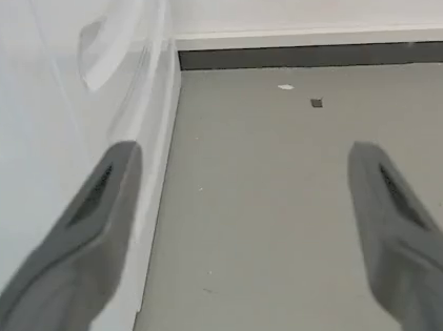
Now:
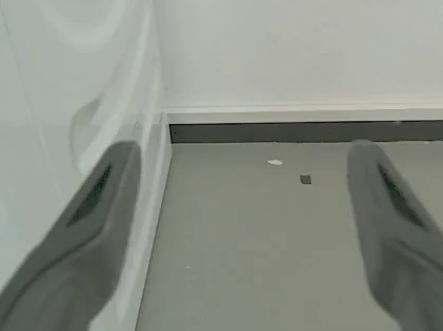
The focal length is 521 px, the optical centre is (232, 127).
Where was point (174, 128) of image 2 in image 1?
[183, 55]
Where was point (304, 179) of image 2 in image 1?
[315, 103]
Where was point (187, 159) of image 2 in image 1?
[198, 86]
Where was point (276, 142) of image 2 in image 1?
[286, 67]
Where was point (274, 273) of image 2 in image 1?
[285, 194]
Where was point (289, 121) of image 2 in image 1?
[300, 45]
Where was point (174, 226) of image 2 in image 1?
[185, 151]
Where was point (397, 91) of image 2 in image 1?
[410, 11]
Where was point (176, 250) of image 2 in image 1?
[188, 174]
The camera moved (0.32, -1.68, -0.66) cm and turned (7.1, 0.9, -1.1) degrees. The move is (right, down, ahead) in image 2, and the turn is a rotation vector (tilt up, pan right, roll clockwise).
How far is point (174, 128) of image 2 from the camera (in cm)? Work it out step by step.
Match in image 1: (183, 55)
Lens distortion: small
Without the rotation = (183, 55) rotated by (-7.1, -0.9, 1.1) degrees = (176, 119)
Parallax in y = 119 - 128 = -9 px, too small to triangulate
Estimated depth ≈ 88.6 cm
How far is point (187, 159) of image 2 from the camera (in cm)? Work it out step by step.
Match in image 1: (198, 86)
Lens distortion: small
Without the rotation = (198, 86) rotated by (-7.1, -0.9, 1.1) degrees = (190, 150)
Parallax in y = 150 - 159 = -9 px, too small to triangulate
Estimated depth ≈ 87.1 cm
